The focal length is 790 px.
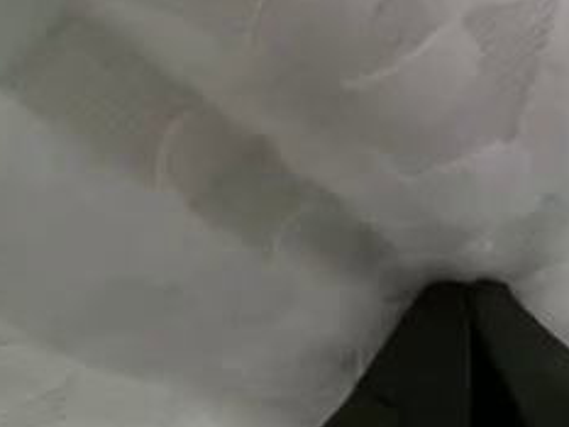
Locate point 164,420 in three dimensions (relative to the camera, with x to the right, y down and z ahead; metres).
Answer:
(-0.015, 0.027, 0.107)

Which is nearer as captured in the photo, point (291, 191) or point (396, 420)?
point (396, 420)

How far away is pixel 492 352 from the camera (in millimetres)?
80

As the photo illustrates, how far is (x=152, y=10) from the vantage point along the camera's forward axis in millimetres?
80

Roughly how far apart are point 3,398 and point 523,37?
0.075 m

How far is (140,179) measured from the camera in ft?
0.292

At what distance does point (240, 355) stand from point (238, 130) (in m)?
0.031

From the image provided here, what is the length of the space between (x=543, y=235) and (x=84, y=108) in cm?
5.9

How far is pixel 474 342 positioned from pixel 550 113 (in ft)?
0.095

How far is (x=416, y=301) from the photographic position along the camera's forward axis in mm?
96

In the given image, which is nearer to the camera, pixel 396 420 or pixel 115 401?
pixel 396 420

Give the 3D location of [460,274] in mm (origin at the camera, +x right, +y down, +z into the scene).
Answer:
(24, 8, 104)

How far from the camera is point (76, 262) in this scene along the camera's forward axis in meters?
0.093

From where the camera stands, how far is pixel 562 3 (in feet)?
0.280

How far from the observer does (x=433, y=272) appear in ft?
0.339

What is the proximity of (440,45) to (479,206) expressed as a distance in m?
0.022

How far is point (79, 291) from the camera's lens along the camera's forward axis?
3.73 inches

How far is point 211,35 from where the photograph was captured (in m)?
0.082

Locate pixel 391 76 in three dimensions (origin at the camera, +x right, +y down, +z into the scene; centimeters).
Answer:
(1.2, -1.5, 8.6)
